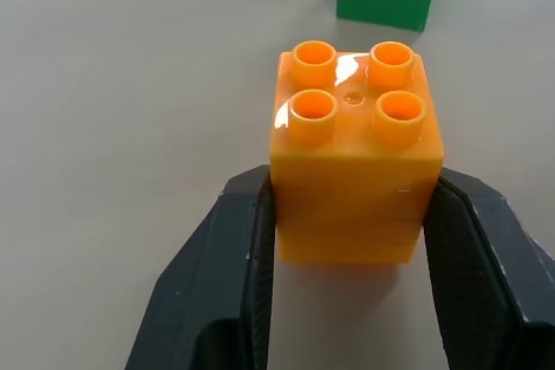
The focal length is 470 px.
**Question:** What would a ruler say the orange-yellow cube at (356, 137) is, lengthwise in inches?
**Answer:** Roughly 1.8 inches.

